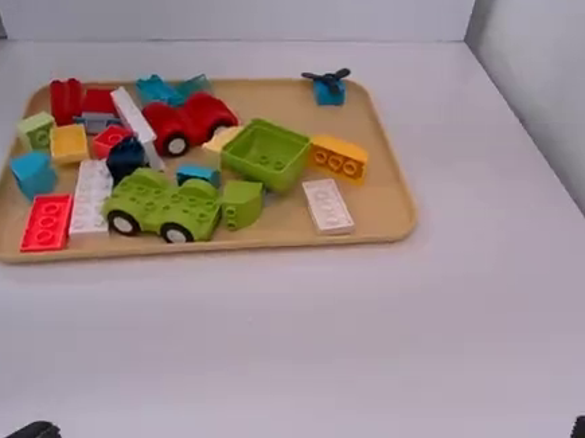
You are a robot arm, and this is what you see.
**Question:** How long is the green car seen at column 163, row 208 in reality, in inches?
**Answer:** roughly 3.8 in

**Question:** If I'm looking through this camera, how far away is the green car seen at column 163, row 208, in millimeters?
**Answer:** roughly 451 mm

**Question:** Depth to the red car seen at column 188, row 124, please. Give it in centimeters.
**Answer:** roughly 53.0 cm

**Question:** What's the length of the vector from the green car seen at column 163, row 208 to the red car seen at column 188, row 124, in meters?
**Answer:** roughly 0.122 m

